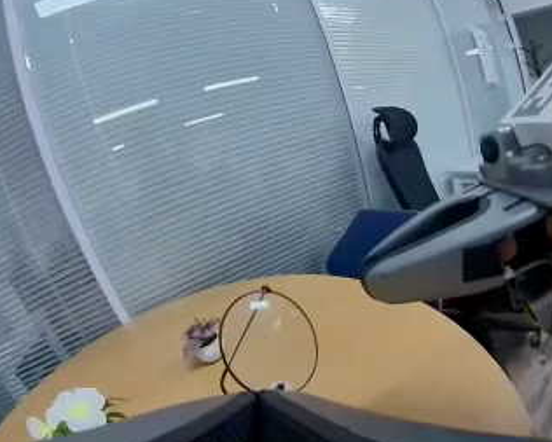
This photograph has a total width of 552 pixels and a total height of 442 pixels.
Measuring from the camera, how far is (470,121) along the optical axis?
64.05 inches

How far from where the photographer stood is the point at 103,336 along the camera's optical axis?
67.3 cm

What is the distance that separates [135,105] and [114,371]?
2.507ft

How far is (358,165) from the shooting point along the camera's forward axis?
116.2 centimetres

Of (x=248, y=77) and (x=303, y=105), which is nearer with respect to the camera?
(x=248, y=77)

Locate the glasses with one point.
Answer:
(275,341)

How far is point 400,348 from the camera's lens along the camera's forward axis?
36.5cm

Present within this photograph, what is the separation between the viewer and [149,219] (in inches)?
30.95

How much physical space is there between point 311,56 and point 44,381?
1.46 meters

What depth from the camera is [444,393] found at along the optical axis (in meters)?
0.26

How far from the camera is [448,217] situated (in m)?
0.17

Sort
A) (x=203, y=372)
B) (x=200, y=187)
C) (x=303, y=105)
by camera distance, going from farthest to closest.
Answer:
1. (x=303, y=105)
2. (x=200, y=187)
3. (x=203, y=372)

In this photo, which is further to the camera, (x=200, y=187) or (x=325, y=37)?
(x=325, y=37)

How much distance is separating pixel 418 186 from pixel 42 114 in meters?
1.35

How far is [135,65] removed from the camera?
73.4 centimetres

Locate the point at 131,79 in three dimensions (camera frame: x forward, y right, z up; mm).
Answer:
(734, -440, 462)

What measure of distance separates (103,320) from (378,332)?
32.38 inches

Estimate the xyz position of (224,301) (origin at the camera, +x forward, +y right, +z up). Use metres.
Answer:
(0.699, -0.144, -0.223)
